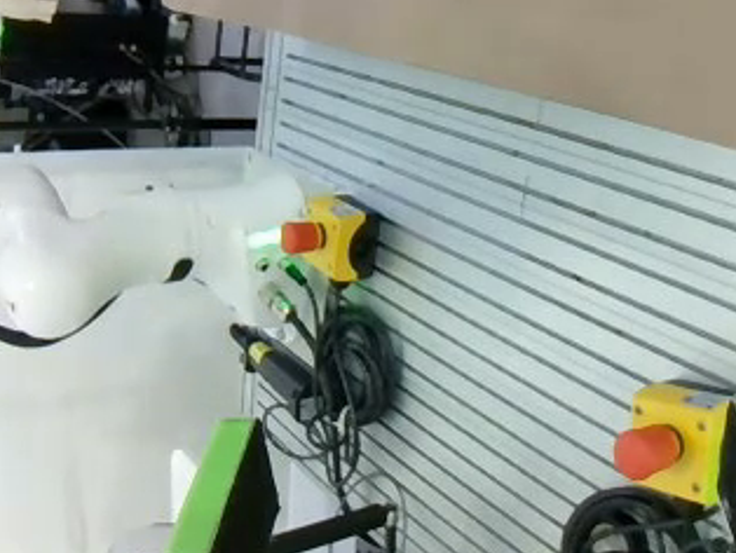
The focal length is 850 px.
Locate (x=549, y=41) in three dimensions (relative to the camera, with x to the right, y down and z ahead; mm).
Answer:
(121, -159, 552)

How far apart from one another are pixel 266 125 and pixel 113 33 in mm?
2196

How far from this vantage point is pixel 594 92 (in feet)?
1.731

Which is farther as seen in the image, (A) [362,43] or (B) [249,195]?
(B) [249,195]

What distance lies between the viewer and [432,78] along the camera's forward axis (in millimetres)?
864

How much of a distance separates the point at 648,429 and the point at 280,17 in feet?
1.757

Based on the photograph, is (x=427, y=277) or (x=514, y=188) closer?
(x=514, y=188)

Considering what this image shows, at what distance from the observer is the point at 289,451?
118.4 centimetres

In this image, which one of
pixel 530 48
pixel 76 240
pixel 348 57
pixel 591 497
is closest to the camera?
pixel 530 48

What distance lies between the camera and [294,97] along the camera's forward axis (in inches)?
42.91

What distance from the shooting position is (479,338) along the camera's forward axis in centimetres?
85.7

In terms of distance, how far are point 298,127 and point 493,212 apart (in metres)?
0.368

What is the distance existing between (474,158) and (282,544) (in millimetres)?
411

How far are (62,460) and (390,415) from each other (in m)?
1.480

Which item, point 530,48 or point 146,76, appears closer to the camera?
point 530,48

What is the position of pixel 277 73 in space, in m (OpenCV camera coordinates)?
(-0.124, -0.268, 1.119)

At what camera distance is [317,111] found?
41.46 inches

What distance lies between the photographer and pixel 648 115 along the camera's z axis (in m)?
0.494

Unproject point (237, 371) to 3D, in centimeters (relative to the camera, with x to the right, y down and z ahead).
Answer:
(-37.0, 27.1, 240.1)

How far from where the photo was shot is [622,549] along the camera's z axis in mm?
704

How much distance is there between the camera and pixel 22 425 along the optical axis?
207.6 centimetres

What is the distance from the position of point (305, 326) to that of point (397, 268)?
0.163m

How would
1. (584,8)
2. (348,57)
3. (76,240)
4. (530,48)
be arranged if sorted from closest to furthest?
(584,8) → (530,48) → (76,240) → (348,57)
